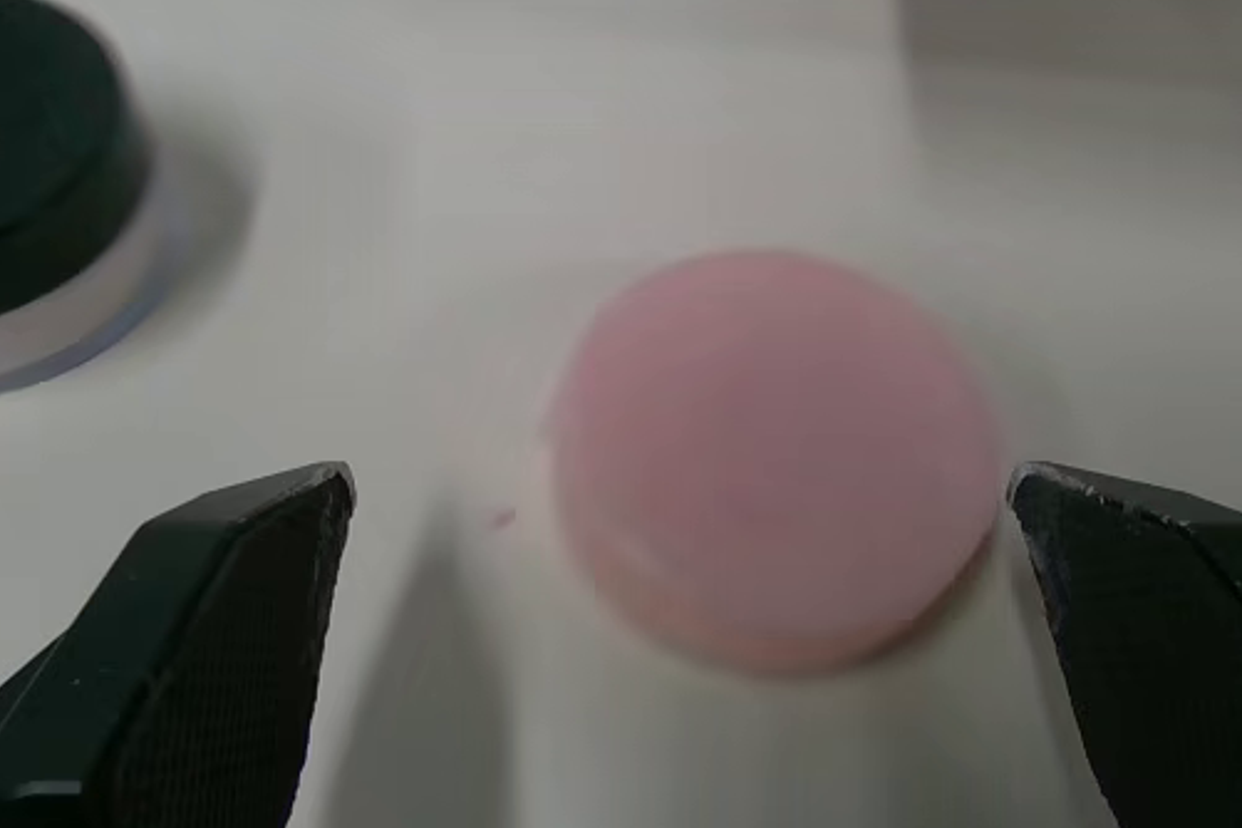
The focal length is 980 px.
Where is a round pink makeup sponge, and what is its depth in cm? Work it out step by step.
Pixel: (774, 435)
Edge pixels: (574, 362), (969, 560)
Apparent size = √((969 − 574)² + (560 − 362)²) = 442 px
Actual size ≈ 4.9 cm
Depth = focal length × actual size ÷ apparent size = 980 × 4.9 ÷ 442 = 10.9 cm
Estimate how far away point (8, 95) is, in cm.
11.7
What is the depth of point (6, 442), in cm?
11.7
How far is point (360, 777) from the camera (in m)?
0.10
